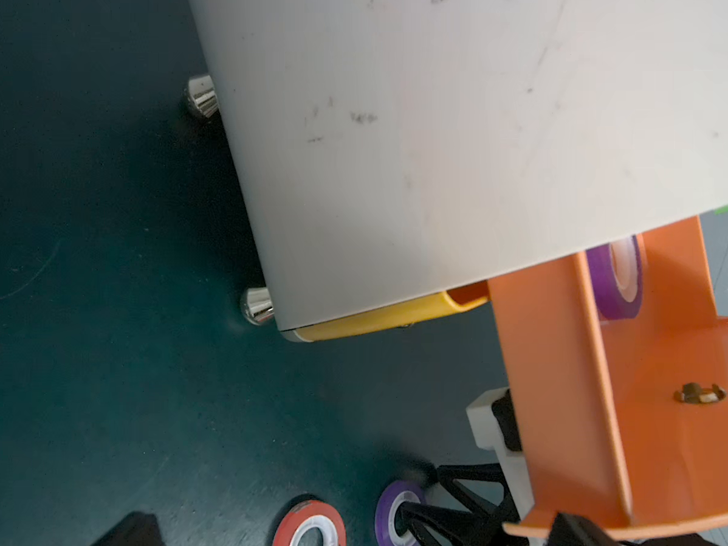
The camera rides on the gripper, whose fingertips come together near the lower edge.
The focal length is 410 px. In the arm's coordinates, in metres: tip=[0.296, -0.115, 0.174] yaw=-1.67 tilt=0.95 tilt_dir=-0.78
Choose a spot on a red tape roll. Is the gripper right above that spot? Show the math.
Red tape roll: at (312, 515)
Spot straight below the gripper: (155, 465)
Gap right in the image ≈ 0.097 m
Gap up in the image ≈ -0.038 m
Image right, in the arm's axes = (cos(yaw), sin(yaw)) = (cos(-1.67), sin(-1.67)) = (-0.099, -0.995)
Image up, in the arm's axes = (-sin(yaw), cos(yaw)) = (0.995, -0.099)
Move = gap right × image right + gap up × image up = 0.097 × (-0.099, -0.995) + (-0.038) × (0.995, -0.099) = (-0.047, -0.093) m
Target = tip + move = (0.296, -0.115) + (-0.047, -0.093) = (0.249, -0.208) m
Length of the move = √((-0.047)² + (-0.093)²) = 0.104 m
Lined up (within 0.02 m)? 0.104 ≥ 0.02, so no
